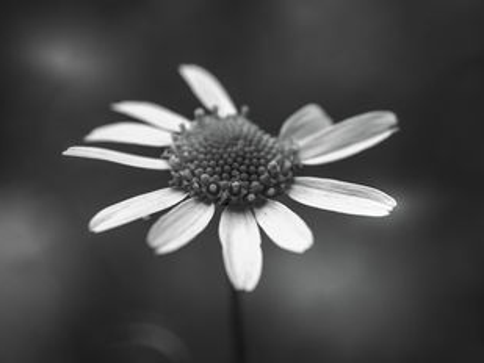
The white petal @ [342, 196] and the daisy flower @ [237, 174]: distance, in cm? 0.9 cm.
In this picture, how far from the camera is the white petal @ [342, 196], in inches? 3.5 in.
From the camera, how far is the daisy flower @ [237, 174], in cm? 9.1 cm.
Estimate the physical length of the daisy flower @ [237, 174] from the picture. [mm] 26 mm.
